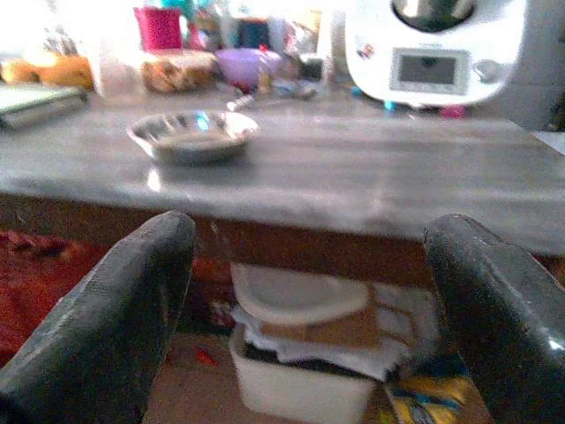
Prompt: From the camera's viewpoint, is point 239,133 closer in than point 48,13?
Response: yes

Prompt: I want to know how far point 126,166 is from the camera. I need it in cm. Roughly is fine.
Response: 38 centimeters

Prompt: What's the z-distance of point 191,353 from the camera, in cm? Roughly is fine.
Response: 103 centimeters

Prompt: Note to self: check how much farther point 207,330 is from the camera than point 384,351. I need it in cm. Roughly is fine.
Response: 37 centimeters

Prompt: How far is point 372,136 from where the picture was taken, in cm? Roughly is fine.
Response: 48 centimeters

